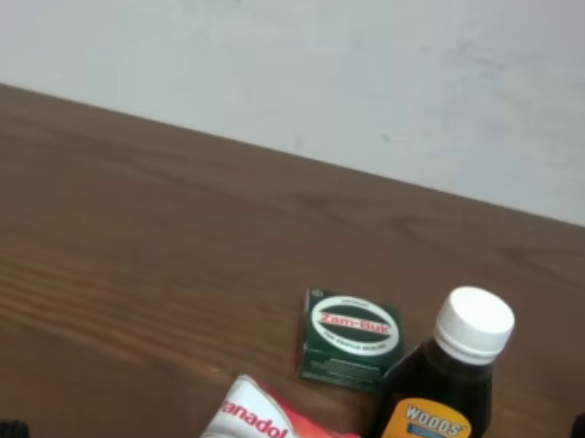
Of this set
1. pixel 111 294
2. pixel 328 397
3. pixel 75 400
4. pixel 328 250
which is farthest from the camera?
pixel 328 250

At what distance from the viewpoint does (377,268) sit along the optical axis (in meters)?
0.460

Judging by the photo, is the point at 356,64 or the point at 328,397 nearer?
the point at 328,397

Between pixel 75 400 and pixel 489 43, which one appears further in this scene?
pixel 489 43

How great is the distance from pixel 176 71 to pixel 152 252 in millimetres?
261

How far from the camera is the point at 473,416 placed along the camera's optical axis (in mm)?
248

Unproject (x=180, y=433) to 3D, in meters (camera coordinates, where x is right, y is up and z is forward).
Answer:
(-0.058, -0.112, 0.285)

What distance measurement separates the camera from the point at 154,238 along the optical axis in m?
0.433

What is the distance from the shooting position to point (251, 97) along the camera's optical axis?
23.78 inches

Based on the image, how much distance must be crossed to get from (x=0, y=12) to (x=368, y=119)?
0.407 metres

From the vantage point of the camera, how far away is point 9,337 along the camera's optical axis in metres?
0.318

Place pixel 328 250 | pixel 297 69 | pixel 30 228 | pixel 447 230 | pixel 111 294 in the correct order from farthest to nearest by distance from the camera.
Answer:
pixel 297 69 > pixel 447 230 > pixel 328 250 > pixel 30 228 > pixel 111 294

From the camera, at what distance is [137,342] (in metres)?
0.336

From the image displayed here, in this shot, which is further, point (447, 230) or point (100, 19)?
point (100, 19)

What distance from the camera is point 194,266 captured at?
1.357 ft

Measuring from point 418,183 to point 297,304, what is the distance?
27.8 centimetres

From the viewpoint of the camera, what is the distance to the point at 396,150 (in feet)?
1.994

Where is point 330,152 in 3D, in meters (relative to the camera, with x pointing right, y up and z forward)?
(0.041, 0.072, 0.620)

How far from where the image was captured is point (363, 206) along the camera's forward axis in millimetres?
553

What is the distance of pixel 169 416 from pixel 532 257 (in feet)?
1.251

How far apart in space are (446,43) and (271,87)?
0.586 feet

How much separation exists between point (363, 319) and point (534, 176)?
341 millimetres

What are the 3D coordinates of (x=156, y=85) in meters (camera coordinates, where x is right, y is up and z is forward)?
(-0.148, 0.144, 0.614)
